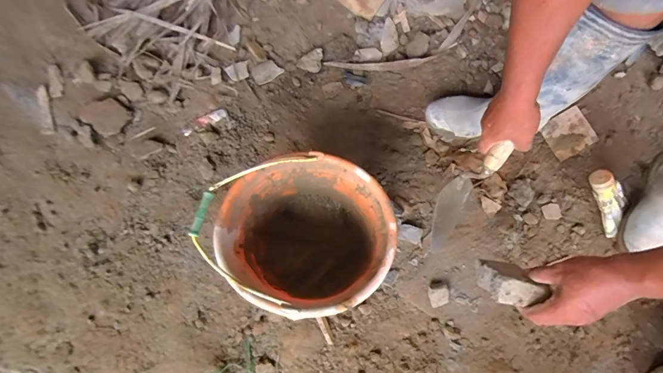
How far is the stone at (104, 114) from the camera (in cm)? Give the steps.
Edges: (85, 105), (119, 132)
Physical size ≈ 11.0 cm
Apparent size = √((119 - 85)² + (132 - 105)²) = 43 px
Focal length ≈ 340 px
Distance = focal length · physical size / apparent size = 340 · 11.0 / 43 = 87.0 cm
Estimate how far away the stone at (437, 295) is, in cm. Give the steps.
Edges: (436, 279), (436, 308)
Physical size ≈ 6.3 cm
Apparent size = 308 - 279 = 29 px
Distance = focal length · physical size / apparent size = 340 · 6.3 / 29 = 73.9 cm
